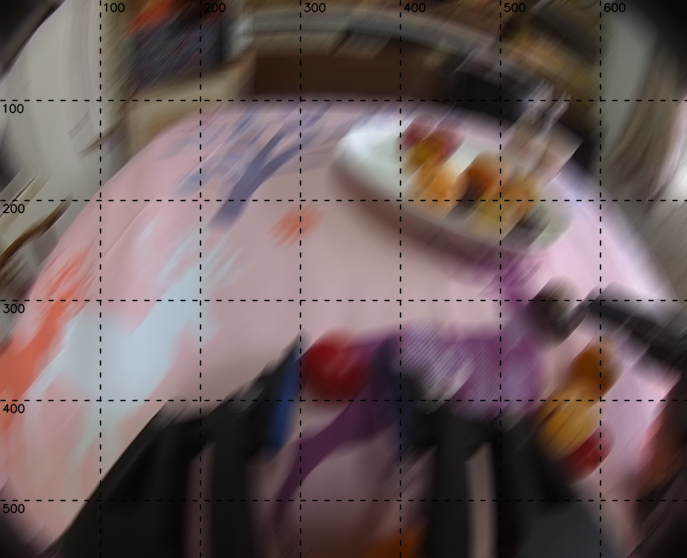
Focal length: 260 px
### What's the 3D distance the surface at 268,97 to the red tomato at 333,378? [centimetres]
114.4

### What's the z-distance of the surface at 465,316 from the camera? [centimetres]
15.7

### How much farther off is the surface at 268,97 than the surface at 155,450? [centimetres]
81.5

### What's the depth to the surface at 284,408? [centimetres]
7.7

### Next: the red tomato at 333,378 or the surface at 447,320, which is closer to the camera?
red tomato at 333,378

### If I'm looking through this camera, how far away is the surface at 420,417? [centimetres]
6.7

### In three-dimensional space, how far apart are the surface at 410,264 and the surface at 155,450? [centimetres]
17.7

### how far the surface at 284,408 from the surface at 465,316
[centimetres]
12.9

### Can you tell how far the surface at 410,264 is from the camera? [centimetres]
18.1

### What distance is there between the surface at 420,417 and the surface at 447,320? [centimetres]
9.8

